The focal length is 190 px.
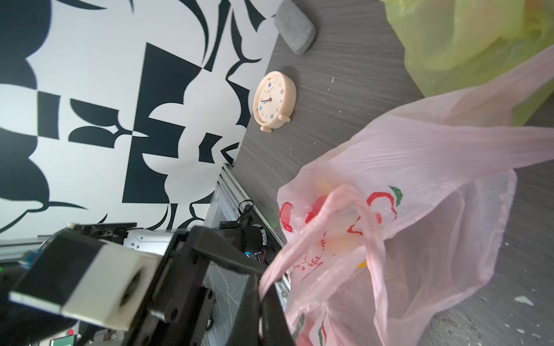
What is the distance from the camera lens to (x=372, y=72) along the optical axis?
0.324 metres

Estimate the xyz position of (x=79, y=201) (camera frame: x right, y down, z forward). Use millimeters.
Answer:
(-507, 69, 526)

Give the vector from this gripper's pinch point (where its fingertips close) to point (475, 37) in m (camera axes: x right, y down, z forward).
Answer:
(0.158, -0.147, 0.052)

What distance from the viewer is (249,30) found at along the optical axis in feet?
1.831

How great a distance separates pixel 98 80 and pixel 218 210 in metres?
0.466

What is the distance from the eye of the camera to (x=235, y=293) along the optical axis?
57.5 cm

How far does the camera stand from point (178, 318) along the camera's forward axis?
0.150 m

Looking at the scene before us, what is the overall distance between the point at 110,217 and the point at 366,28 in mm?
782

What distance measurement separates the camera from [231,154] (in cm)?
71.4

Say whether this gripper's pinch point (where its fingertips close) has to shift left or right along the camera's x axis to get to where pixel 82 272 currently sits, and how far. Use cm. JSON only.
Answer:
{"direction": "left", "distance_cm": 8.9}

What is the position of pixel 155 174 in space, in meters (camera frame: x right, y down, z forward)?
(-0.344, -0.002, 0.601)

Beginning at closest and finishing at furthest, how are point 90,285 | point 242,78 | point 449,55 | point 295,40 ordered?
point 90,285 < point 449,55 < point 295,40 < point 242,78

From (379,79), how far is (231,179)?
49.4 cm

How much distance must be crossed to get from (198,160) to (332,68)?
0.477m

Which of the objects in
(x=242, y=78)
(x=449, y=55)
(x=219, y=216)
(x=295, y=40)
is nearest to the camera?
(x=449, y=55)

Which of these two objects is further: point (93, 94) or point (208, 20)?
point (208, 20)

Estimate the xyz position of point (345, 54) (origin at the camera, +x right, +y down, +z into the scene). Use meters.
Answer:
(0.149, -0.211, 0.365)

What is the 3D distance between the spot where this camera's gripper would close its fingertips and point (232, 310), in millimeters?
590

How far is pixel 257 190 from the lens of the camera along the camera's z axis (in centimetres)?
54.8

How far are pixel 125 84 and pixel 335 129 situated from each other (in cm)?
49.5

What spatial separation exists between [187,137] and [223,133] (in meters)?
0.117

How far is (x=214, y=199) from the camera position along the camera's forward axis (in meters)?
0.741

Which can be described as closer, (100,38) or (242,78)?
(100,38)

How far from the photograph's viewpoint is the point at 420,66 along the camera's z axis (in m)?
0.222

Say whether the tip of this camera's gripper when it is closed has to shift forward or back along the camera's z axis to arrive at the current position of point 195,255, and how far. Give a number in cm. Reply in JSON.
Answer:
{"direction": "forward", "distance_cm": 7.6}

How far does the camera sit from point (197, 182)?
69.3cm
